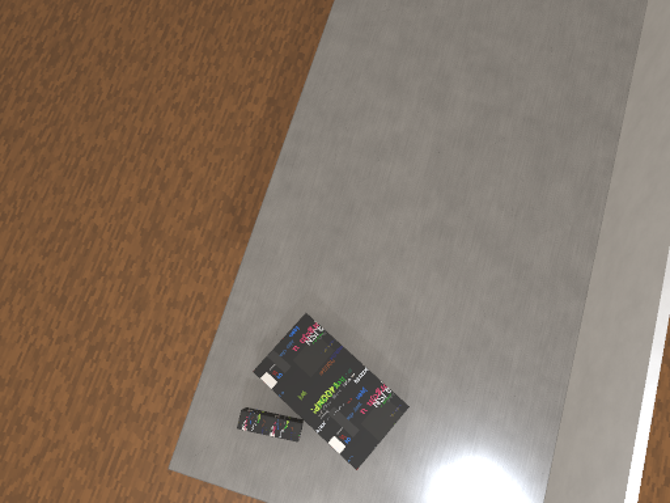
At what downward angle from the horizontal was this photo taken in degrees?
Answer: 78°
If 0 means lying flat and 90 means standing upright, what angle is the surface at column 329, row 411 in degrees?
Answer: 0°
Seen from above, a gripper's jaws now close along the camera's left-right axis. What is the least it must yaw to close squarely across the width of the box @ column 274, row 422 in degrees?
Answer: 79°
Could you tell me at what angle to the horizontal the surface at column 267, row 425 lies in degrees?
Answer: 0°
